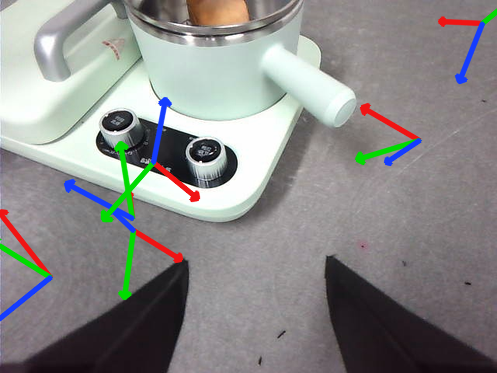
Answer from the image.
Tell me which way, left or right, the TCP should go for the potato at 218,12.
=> left
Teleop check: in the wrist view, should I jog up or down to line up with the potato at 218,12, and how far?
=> 4.0 inches up
